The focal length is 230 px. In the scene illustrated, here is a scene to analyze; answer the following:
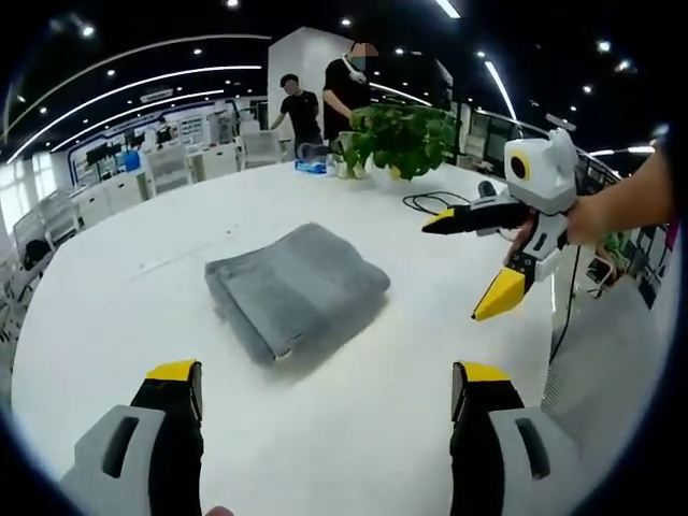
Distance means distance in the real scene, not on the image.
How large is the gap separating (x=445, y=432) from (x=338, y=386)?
4.54 inches

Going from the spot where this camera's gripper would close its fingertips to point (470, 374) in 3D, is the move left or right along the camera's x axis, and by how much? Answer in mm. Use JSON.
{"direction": "right", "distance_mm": 65}

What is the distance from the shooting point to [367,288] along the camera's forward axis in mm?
264

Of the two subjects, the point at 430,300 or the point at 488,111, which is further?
the point at 488,111

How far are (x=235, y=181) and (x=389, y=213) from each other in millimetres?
616

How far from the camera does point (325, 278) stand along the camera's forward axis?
26.0 cm

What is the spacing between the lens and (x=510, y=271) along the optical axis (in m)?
0.136

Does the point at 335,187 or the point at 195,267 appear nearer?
the point at 195,267

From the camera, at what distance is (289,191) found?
66.4 centimetres

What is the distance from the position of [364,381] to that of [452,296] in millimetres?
191

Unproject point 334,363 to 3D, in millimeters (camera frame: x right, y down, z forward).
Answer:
(-4, 104, 215)

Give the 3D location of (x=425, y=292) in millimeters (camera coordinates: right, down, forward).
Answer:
(127, 47, 314)

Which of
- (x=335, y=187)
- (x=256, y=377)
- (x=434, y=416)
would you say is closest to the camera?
(x=434, y=416)

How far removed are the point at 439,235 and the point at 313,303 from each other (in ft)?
1.172

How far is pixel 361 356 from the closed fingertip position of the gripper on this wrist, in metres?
0.115

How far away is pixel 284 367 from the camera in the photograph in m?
0.207

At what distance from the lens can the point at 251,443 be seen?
5.33 inches

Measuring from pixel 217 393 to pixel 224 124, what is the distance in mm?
3492

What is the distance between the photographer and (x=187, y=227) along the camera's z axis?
0.459m

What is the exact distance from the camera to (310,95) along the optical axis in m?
2.408

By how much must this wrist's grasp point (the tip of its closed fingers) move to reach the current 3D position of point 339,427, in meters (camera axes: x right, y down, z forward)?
(0.003, 0.093, 0.034)

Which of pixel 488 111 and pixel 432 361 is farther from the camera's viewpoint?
pixel 488 111

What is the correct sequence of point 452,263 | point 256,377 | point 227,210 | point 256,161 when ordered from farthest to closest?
point 256,161 > point 227,210 > point 452,263 > point 256,377

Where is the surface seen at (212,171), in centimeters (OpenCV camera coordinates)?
(-140.6, -99.8, 211.9)

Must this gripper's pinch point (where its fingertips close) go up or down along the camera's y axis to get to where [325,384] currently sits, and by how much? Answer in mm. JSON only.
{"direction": "down", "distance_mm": 67}

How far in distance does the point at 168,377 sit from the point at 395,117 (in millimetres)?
730

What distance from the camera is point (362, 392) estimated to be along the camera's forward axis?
189mm
